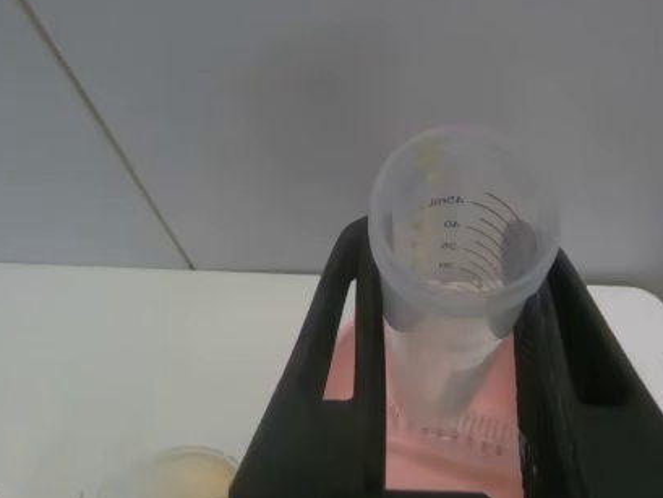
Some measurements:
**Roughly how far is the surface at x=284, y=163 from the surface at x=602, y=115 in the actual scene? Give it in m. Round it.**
The surface at x=602, y=115 lies at a distance from the surface at x=284, y=163 of about 0.19 m.

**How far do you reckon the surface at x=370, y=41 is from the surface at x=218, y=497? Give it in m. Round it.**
Going straight from the surface at x=370, y=41 to the surface at x=218, y=497 covers 0.29 m.

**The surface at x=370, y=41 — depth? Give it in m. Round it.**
The surface at x=370, y=41 sits 0.27 m from the camera.

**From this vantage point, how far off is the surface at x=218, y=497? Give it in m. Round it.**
The range from the camera to the surface at x=218, y=497 is 0.34 m.

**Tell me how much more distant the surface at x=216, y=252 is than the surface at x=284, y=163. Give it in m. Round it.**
Behind the surface at x=284, y=163, at a greater camera distance, sits the surface at x=216, y=252, by 0.09 m.

